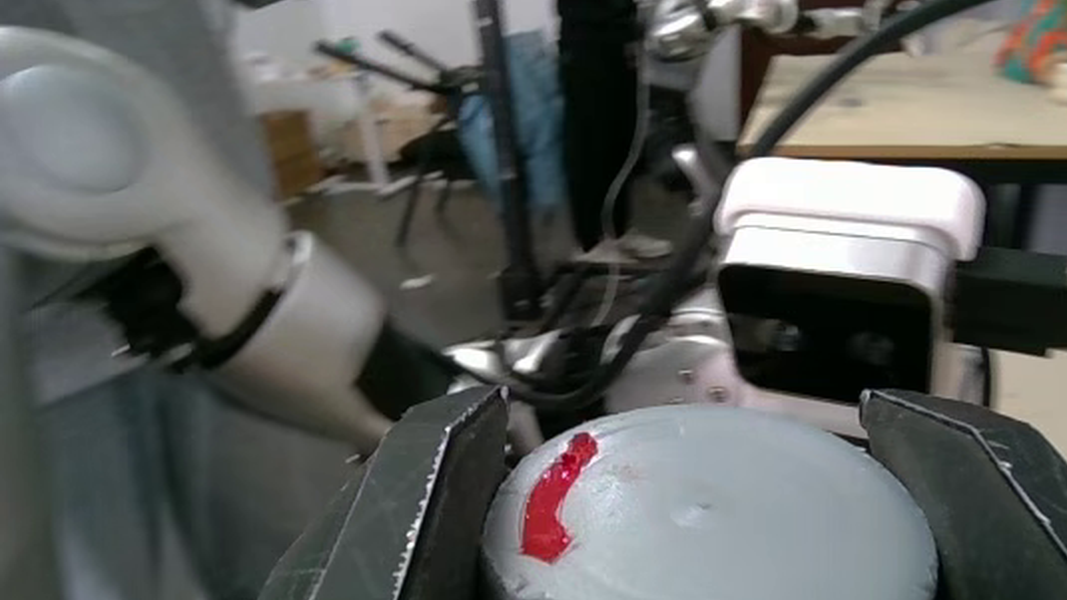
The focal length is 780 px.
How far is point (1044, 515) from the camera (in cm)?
6.5
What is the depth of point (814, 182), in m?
0.147
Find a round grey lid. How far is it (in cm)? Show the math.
Location: (711, 573)
Edge pixels: (487, 581), (934, 581)
Apparent span = 934 - 487 = 447 px
Actual span: about 4.2 cm
Distance from the camera = focal length * actual span / apparent span = 780 * 4.2 / 447 = 7.3 cm
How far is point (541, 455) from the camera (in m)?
0.091
